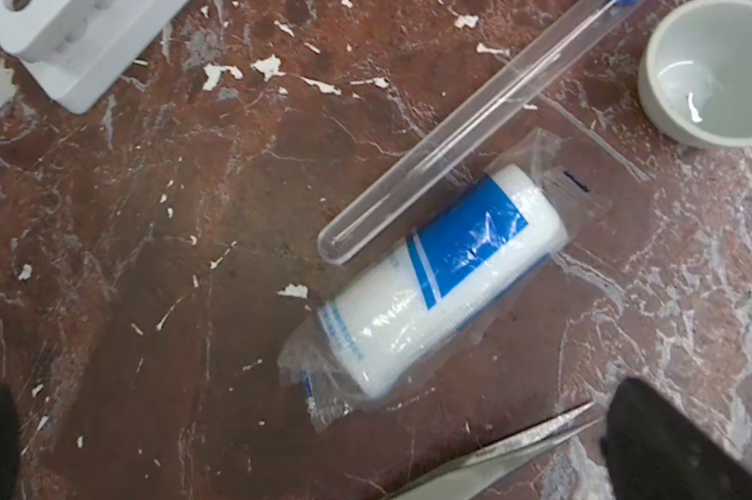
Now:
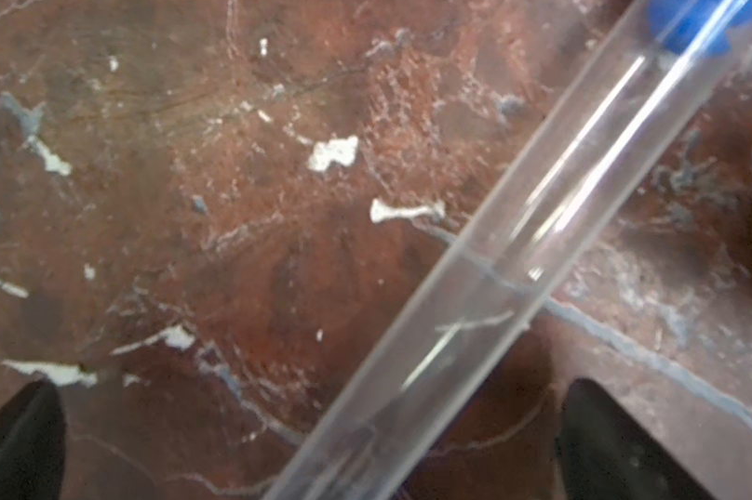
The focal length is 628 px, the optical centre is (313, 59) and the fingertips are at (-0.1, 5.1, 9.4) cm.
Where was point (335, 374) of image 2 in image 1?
[446, 110]
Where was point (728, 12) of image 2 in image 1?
out of view
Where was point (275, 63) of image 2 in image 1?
out of view
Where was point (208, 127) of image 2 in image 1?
[415, 0]
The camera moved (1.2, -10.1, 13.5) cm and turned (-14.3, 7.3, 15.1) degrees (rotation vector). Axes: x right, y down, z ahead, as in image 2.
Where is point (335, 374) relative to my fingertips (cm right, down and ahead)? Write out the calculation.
Same point in image 1: (446, 110)
Lens distortion: small
Corrected for the turn = (446, 110) rotated by (14.3, -7.3, -15.1) degrees = (354, -72)
Disparity in y = -72 - 374 = -446 px
Pixels from centre = -72 - 59 = -131 px
Depth = (focal length · move down - pixels from centre · move ahead) / disparity = (628 · (-10.1) - (-131) · 13.5) / (-446) = (-6342.8 - (-1768.5)) / (-446) = -4574.3 / (-446) = 10.3 cm
Right of the camera ≈ 0.4 cm
Down from the camera ≈ 4.8 cm
From the fingertips = (right, down, depth) - fingertips = (0.4, 4.8, 10.3) - (-0.1, 5.1, 9.4) = (0.5, -0.3, 0.9) cm
Between the fingers? maybe
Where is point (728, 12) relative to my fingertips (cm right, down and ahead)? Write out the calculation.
Same point in image 1: out of view, so can't triangulate
Depth by eye ≈ 8.8 cm
Right of the camera = (x - centre x) · depth / focal length = (728 - 313) · 8.8 / 628 = 5.8 cm
Down from the camera = (y - centre y) · depth / focal length = (12 - 59) · 8.8 / 628 = -0.7 cm
From the fingertips = (right, down, depth) - fingertips = (5.8, -0.7, 8.8) - (-0.1, 5.1, 9.4) = (5.9, -5.8, -0.6) cm
Between the fingers? no
